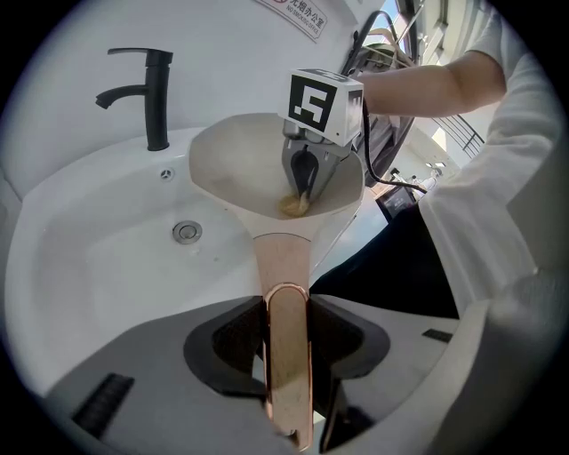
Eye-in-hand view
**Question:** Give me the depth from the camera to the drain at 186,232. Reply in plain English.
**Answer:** 22.4 cm from the camera.

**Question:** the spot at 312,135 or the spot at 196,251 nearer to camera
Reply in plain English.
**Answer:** Going with the spot at 312,135.

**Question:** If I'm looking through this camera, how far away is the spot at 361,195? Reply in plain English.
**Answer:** Roughly 18.1 cm.

